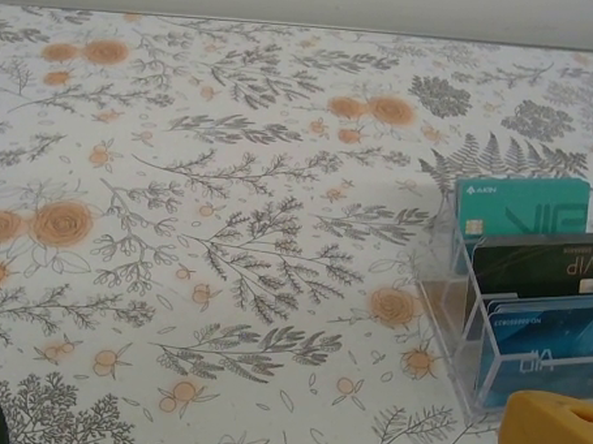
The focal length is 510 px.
> Would the teal credit card at (514, 206) be on the left or right hand side of a person facing the camera head-on?
Left
> If the image were rotated by four quarter turns, would the teal credit card at (514, 206) sit on the left or right?
Right
